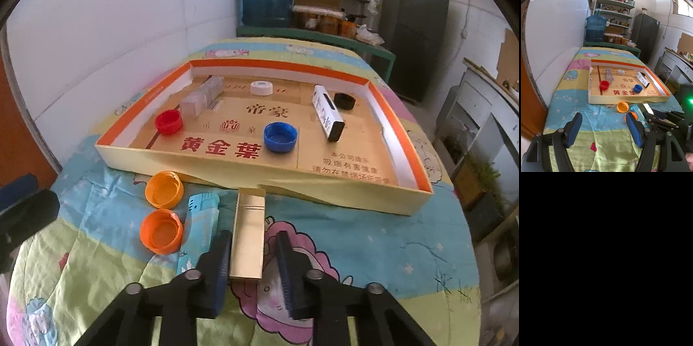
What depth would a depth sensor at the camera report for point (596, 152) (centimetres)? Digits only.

11

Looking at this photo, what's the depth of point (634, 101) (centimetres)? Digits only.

22

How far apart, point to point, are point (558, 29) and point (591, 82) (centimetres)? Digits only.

23

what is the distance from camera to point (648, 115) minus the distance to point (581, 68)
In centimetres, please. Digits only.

-17

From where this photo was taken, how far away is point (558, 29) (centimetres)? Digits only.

19

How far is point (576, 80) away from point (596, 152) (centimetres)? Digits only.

23

